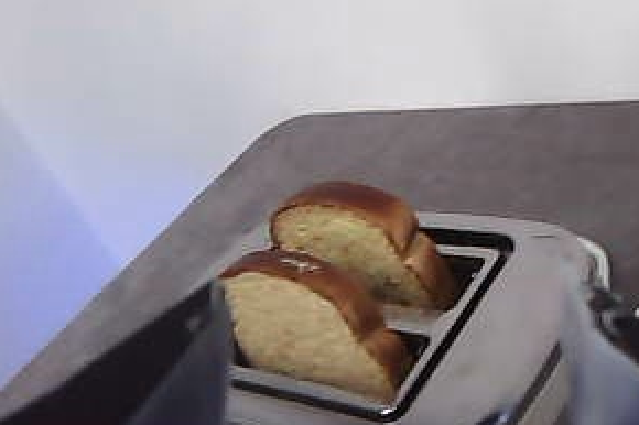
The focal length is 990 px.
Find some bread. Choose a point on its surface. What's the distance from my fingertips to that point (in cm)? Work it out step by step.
Where the fingertips would meet: at (409, 351), depth ≈ 12.3 cm
Bread: at (351, 225), depth ≈ 50.8 cm
Forward = object depth - fingertip depth = 50.8 - 12.3 = 38.5 cm
Right of the fingertips ≈ -2.6 cm
Down from the fingertips ≈ 2.8 cm
Straight-line distance = sqrt(forward^2 + right^2 + down^2) = sqrt(38.5^2 + (-2.6)^2 + 2.8^2) = 38.7 cm
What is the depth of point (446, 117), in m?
1.048
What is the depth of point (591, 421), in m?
0.117
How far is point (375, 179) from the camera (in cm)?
99.4
